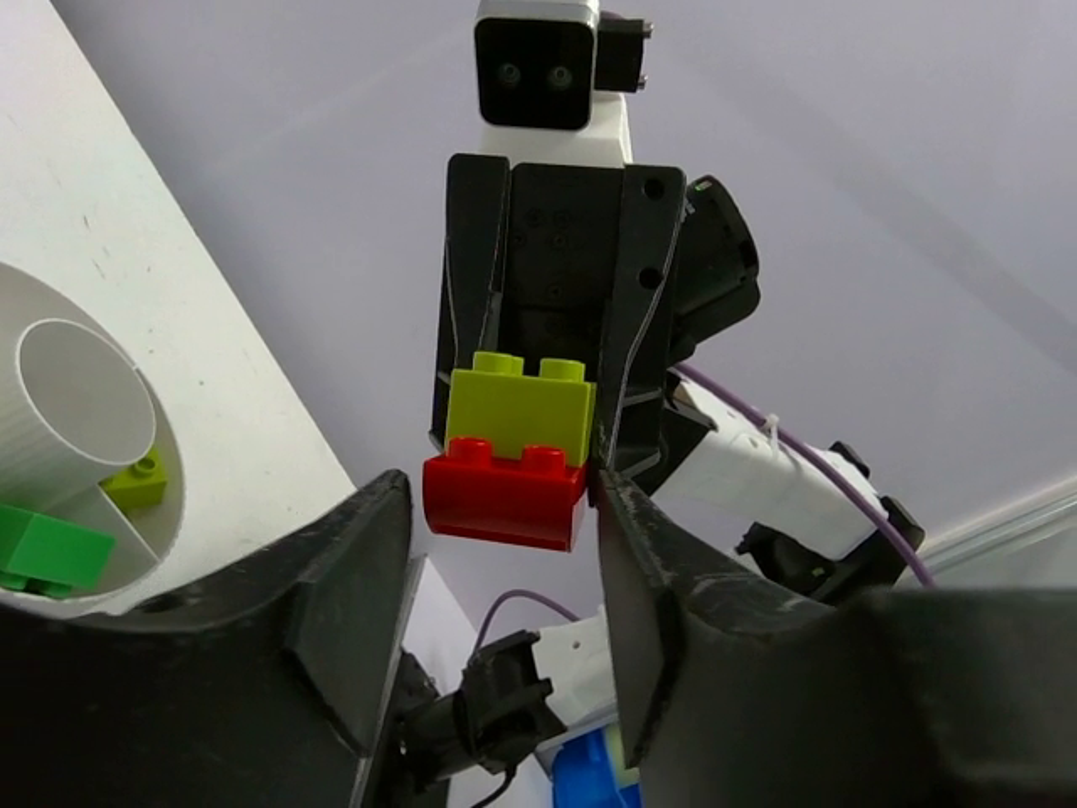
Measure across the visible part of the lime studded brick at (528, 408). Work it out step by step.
Physical size: about 3.1 cm
Edges: (450, 400), (591, 415)
Apparent size = sqrt((591 - 450)^2 + (415 - 400)^2) = 142 px
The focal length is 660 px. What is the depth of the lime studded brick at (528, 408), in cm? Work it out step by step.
Distance from the camera = focal length * physical size / apparent size = 660 * 3.1 / 142 = 14.4 cm
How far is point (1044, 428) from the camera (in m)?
0.808
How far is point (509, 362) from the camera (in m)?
0.154
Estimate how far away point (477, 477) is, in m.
0.138
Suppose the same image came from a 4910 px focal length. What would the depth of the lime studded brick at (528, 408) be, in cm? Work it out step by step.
Distance from the camera = focal length * physical size / apparent size = 4910 * 3.1 / 142 = 107.2 cm
